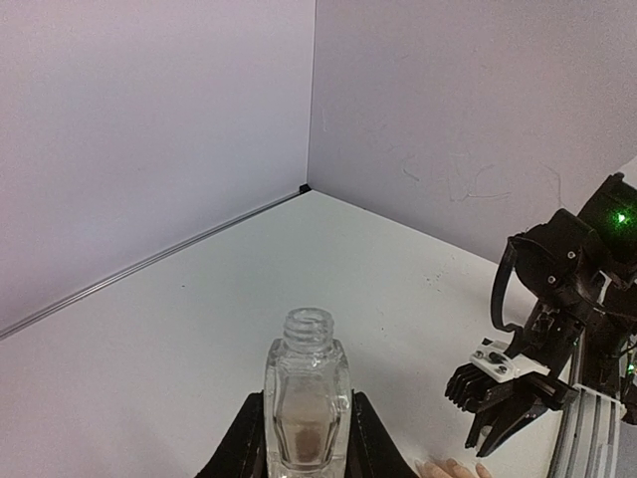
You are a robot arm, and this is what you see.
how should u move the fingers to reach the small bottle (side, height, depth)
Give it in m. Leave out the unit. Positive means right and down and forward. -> 0.00, -0.02, -0.01
